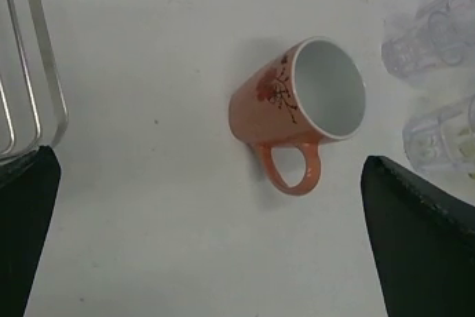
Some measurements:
Q: remaining TCP advance to the terracotta-orange mug?
A: 158 millimetres
Q: Which direction and how far sideways to align the fingertips with the terracotta-orange mug?
A: 55 millimetres right
